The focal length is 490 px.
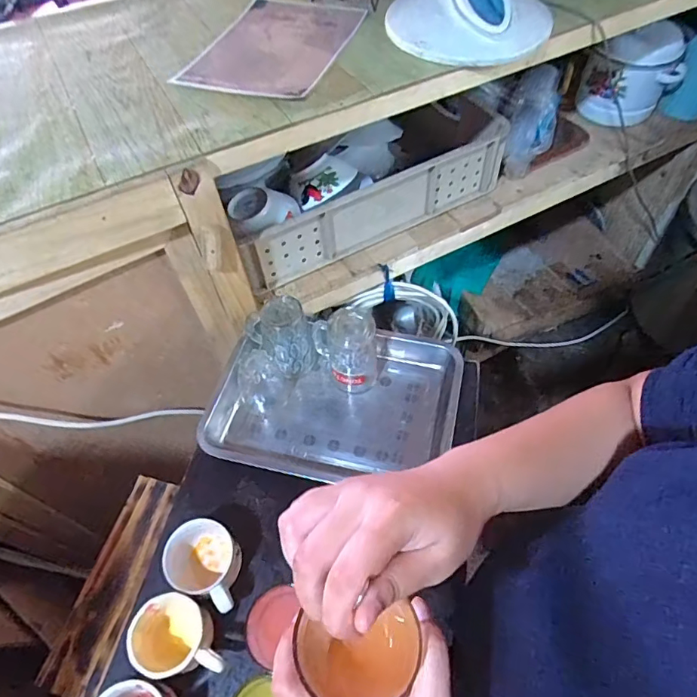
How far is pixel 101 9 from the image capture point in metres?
0.852

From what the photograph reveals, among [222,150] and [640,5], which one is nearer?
[222,150]

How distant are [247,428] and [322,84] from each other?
1.652 feet

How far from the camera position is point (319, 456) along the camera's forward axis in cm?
69.3

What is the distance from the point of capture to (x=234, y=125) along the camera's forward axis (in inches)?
25.57

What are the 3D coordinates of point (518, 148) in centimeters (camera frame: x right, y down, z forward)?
(37.2, -43.7, 107.5)

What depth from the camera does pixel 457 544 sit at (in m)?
0.262

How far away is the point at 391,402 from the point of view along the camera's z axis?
73.8 cm

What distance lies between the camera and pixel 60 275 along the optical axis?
0.650 meters

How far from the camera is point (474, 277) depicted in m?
1.576

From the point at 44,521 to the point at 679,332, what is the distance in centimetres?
138.3

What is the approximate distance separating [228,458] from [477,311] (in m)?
0.968

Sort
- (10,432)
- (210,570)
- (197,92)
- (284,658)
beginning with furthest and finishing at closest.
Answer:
(10,432) > (197,92) > (210,570) > (284,658)

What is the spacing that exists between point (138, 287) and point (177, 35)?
0.415 metres

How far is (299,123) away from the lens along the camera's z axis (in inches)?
25.23

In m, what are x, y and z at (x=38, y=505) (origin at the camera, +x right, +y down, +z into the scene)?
(-0.601, 0.305, 0.954)

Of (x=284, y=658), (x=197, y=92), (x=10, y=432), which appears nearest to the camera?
(x=284, y=658)

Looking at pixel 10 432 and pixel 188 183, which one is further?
pixel 10 432

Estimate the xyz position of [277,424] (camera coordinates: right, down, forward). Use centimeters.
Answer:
(-10.6, 11.3, 73.3)

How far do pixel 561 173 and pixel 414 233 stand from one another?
0.382m

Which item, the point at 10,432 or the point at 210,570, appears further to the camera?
the point at 10,432

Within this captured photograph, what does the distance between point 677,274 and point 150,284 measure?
3.374ft

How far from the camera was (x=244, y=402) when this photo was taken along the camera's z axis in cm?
74.6
